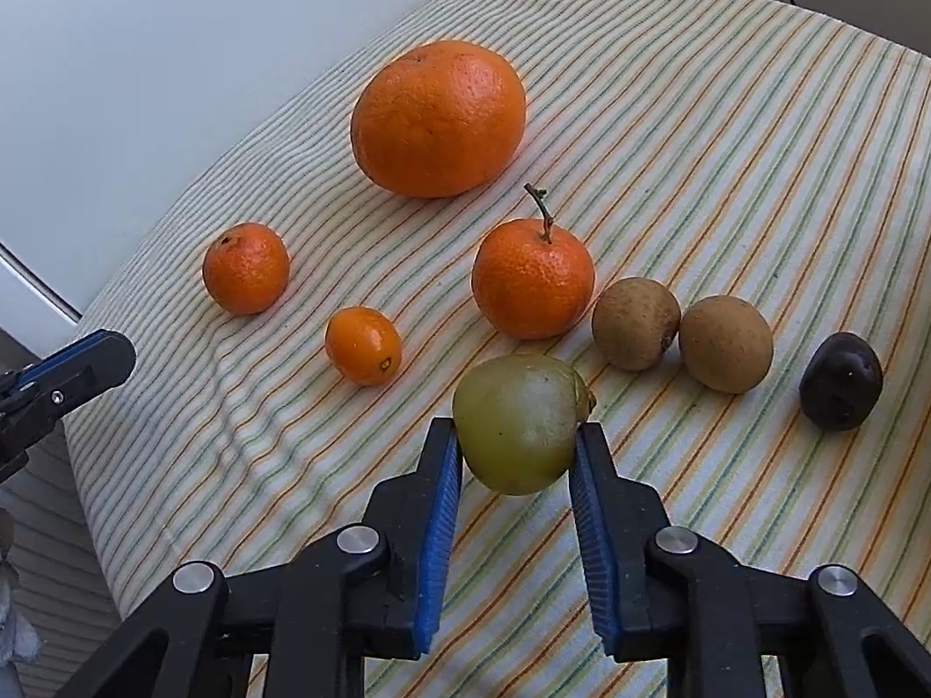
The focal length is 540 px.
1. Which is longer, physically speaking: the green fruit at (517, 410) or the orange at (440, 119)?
The orange
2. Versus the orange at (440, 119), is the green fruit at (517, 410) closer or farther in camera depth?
Closer
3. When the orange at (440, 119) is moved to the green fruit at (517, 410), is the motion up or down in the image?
Down
